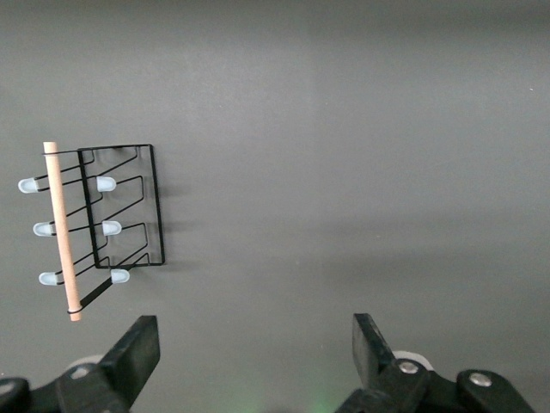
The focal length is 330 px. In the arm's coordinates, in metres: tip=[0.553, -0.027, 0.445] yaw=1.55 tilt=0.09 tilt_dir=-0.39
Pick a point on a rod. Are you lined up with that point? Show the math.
Rod: pixel (50, 146)
Spot straight below the gripper: (280, 201)
Offset right in the image ≈ -0.285 m
Offset up in the image ≈ 0.103 m
Image right, in the arm's axes = (cos(yaw), sin(yaw)) = (cos(1.55), sin(1.55)) = (0.021, 1.000)
Image up, in the arm's axes = (-sin(yaw), cos(yaw)) = (-1.000, 0.021)
Move = offset right * image right + offset up * image up = -0.285 * (0.021, 1.000) + 0.103 * (-1.000, 0.021) = (-0.109, -0.283) m
New position = tip + move = (0.553, -0.027) + (-0.109, -0.283) = (0.444, -0.310) m
Distance to move = sqrt((-0.109)^2 + (-0.283)^2) = 0.303 m
Lined up (within 0.02 m)? 0.303 >= 0.02, so no
